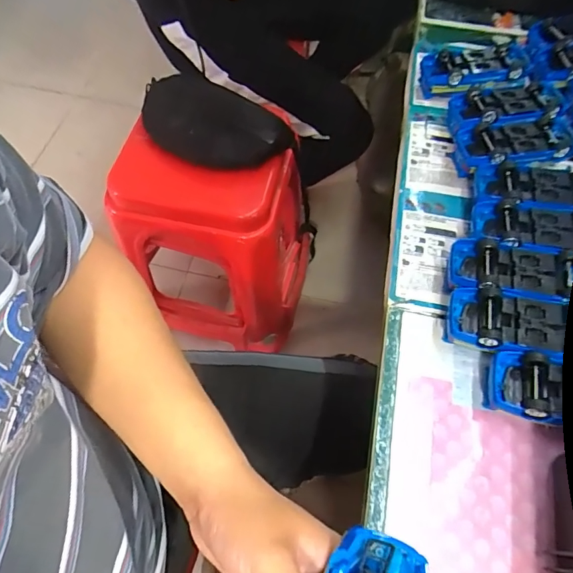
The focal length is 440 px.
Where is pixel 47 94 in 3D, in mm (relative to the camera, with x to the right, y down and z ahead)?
(-918, -736, 1687)

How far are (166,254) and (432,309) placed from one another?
0.949 meters

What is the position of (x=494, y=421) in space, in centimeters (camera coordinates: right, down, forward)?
(18.3, 11.9, 38.7)

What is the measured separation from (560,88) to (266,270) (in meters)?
0.540

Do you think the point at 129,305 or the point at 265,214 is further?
the point at 265,214

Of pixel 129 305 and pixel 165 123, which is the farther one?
pixel 165 123

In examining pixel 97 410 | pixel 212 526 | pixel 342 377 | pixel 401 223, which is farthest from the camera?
pixel 342 377

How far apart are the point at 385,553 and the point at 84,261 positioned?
29.0cm

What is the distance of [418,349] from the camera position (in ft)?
1.368

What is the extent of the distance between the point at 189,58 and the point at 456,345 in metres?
0.881

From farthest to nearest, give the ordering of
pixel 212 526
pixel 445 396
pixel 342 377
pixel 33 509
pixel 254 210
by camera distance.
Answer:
pixel 254 210, pixel 342 377, pixel 445 396, pixel 33 509, pixel 212 526

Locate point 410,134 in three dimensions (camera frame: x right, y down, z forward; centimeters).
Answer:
(16.0, -19.7, 56.9)

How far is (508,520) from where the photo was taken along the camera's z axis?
0.349 metres

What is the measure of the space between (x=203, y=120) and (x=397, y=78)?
72.9cm

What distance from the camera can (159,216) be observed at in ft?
2.491

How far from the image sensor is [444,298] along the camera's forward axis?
1.453ft

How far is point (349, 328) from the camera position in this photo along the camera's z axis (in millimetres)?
1230

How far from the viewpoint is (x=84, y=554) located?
291 mm

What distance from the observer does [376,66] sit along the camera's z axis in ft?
4.444

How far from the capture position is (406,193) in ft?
1.677

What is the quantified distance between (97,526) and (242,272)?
1.861 ft

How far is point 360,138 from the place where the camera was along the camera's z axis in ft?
3.663

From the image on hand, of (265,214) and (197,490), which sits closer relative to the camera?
(197,490)
